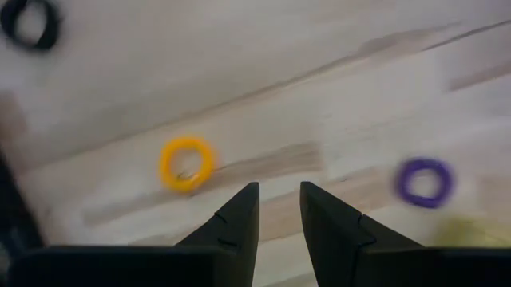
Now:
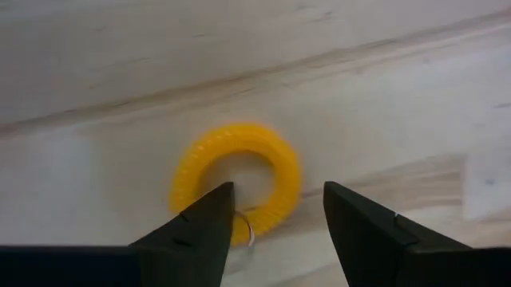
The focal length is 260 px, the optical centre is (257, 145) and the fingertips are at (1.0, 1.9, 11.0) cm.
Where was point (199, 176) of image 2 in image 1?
[166, 162]
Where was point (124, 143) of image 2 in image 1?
[140, 149]
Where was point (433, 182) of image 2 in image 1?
[299, 157]
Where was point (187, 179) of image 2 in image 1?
[161, 164]
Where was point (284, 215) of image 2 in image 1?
[206, 179]
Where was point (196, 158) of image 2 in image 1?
[165, 153]
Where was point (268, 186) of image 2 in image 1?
[200, 164]
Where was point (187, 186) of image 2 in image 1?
[161, 168]
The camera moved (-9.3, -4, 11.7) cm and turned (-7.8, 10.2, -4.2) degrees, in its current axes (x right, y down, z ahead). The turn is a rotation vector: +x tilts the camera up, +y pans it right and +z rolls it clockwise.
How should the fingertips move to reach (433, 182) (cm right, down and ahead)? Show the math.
Match in image 1: (299, 157)
Lens distortion: small
Without the rotation = (299, 157) rotated by (7.8, -10.2, 4.2) degrees = (253, 123)
Disparity in x = 253 - 433 = -180 px
Pixels from centre = 253 - 257 = -4 px
Depth = (focal length × move right - pixels from centre × move ahead) / disparity = (260 × (-9.3) - (-4) × 11.7) / (-180) = (-2418 - (-46.8)) / (-180) = -2371.2 / (-180) = 13.2 cm
Right of the camera = (x - centre x) × depth / focal length = (433 - 257) × 13.2 / 260 = 8.9 cm
Down from the camera = (y - centre y) × depth / focal length = (182 - 145) × 13.2 / 260 = 1.9 cm
From the fingertips = (right, down, depth) - fingertips = (8.9, 1.9, 13.2) - (1.0, 1.9, 11.0) = (7.9, 0.0, 2.2) cm
Between the fingers? no
